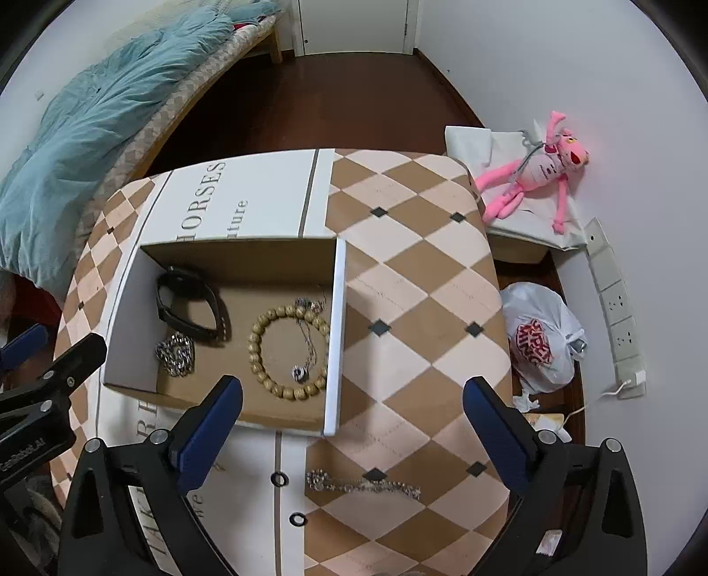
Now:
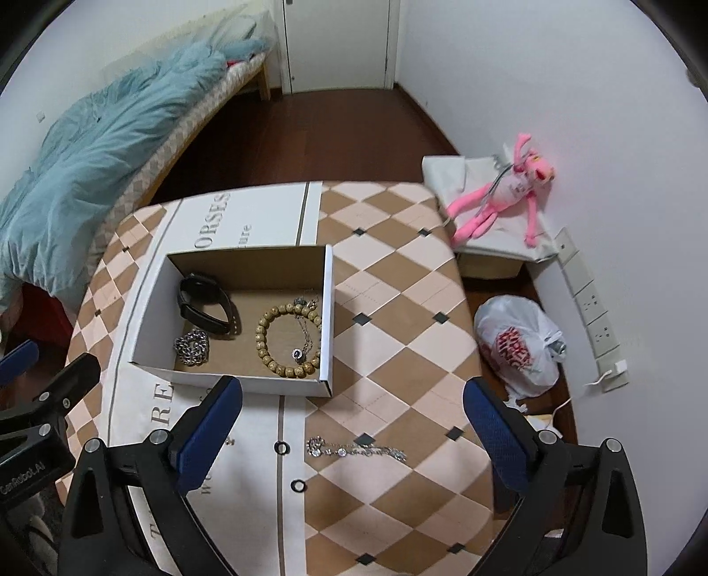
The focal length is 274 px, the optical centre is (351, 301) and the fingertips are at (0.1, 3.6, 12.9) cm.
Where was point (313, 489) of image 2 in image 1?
[314, 523]
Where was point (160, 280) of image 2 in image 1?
[133, 277]
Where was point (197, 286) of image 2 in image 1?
[179, 282]
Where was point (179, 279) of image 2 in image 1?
[157, 274]
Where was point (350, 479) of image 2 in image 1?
[356, 516]
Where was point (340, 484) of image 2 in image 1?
[344, 520]
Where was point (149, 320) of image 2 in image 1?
[122, 324]
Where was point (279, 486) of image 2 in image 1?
[277, 518]
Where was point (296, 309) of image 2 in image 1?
[297, 313]
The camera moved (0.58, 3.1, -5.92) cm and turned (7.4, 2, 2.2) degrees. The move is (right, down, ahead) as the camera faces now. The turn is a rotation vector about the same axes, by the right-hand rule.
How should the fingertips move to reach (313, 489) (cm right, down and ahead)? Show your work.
Same point in image 1: (314, 523)
Lens distortion: too large to triangulate
Estimated depth ≈ 19.5 cm
Right of the camera ≈ -3.3 cm
Down from the camera ≈ 16.2 cm
Offset = (right, down, depth) - fingertips = (-3.3, 16.2, 19.5) - (0.1, 3.6, 12.9) = (-3.4, 12.6, 6.6) cm
Is that point where the fingertips would close? no
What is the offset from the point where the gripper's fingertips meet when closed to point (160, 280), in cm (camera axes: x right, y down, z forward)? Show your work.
Same point in image 1: (133, 277)
Lens distortion: too large to triangulate
Estimated depth ≈ 22.4 cm
Right of the camera ≈ -19.1 cm
Down from the camera ≈ -2.1 cm
Offset = (right, down, depth) - fingertips = (-19.1, -2.1, 22.4) - (0.1, 3.6, 12.9) = (-19.2, -5.7, 9.5) cm
Is that point where the fingertips would close? no
